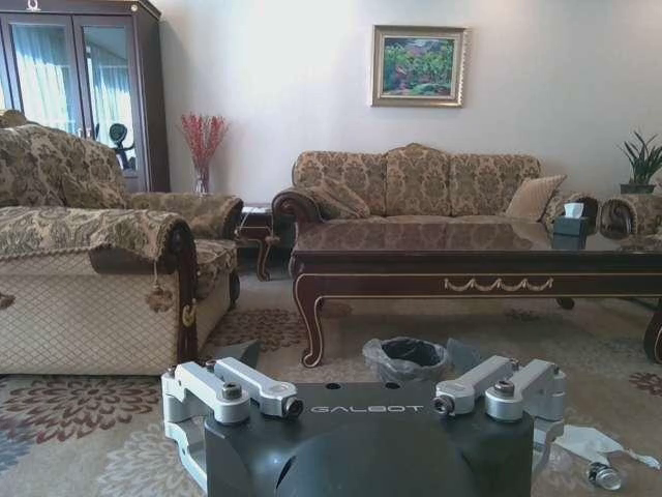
> How much distance separates the camera from point 244,39?
3.41 meters
> For this image, determine the depth of point 185,176.
3.63 meters
> Looking at this photo, what's the depth of point 622,116?
3.56 meters
> Find the distance between point 226,294 and the camera.
2.21 meters
> Find the depth of point 512,184.
3.34 meters
> How far off is point 144,362 from whoever took this picture?
1.51 meters
> Point 67,323 — depth?
1.48 meters
